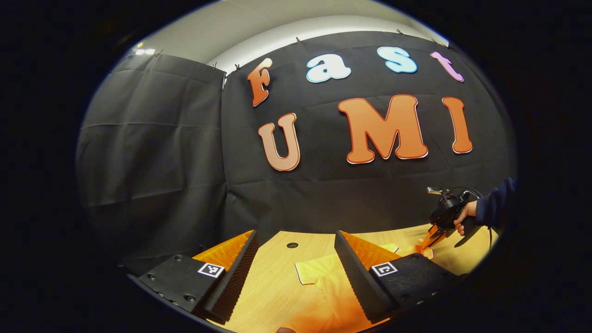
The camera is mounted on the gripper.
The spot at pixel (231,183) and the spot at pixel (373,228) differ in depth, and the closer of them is the spot at pixel (373,228).
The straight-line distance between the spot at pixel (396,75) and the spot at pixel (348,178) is sixty-four centimetres.
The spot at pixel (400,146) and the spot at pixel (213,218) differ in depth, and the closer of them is the spot at pixel (400,146).
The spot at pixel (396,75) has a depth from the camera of forty-four centimetres.
